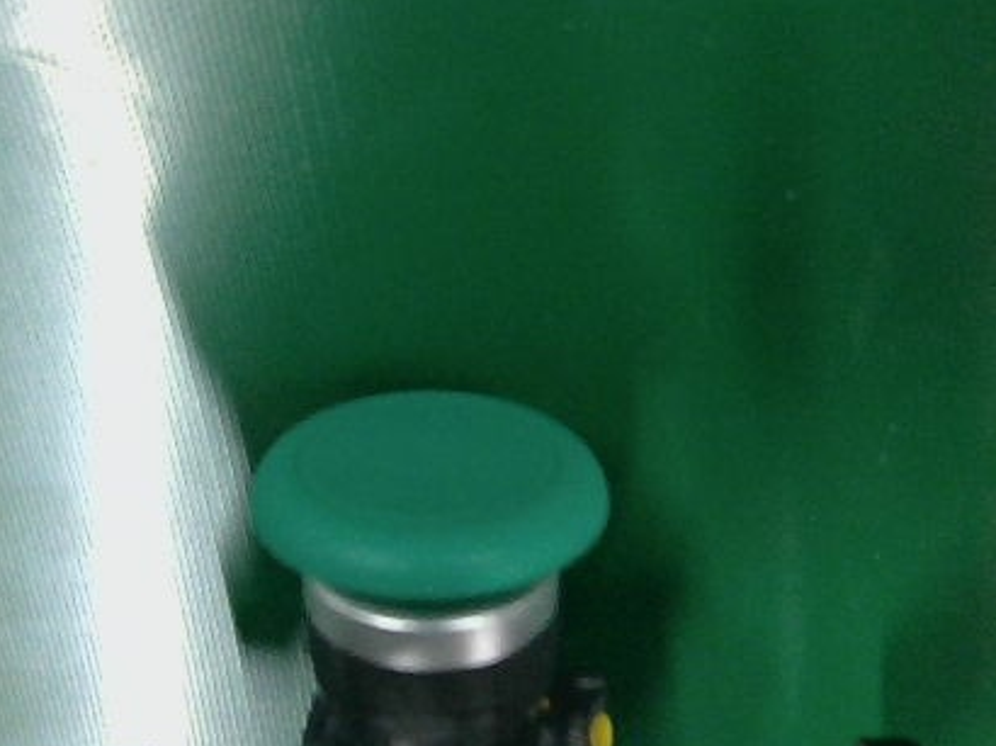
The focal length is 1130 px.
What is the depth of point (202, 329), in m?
0.136
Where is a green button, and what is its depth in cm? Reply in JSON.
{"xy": [399, 496], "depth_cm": 12.1}
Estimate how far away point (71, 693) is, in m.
0.160
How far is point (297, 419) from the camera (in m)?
0.140
